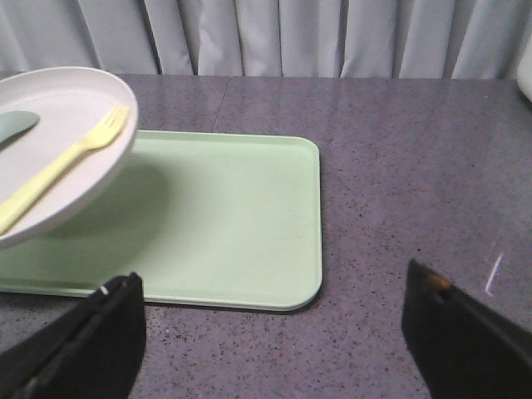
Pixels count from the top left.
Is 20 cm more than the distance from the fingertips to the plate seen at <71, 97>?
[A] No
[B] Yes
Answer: A
